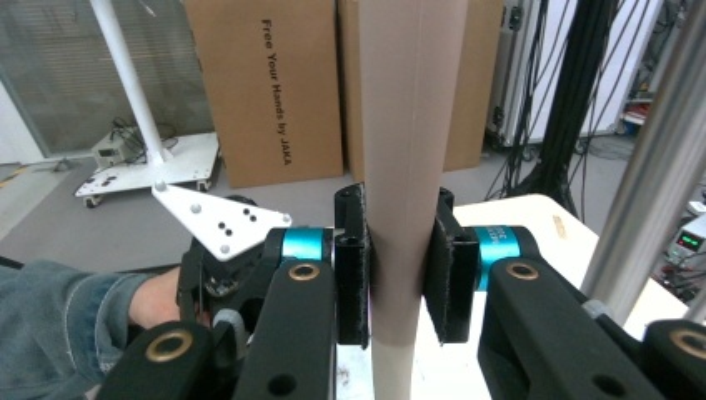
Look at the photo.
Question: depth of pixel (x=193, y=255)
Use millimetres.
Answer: 278 millimetres

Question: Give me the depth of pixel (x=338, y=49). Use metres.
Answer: 1.76 metres

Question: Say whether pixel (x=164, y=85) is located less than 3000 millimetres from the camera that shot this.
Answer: yes

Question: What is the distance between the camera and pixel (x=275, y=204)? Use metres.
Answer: 1.81 metres

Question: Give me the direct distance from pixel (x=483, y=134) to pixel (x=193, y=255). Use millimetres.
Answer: 1997 millimetres

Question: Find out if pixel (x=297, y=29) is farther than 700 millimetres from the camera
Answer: yes

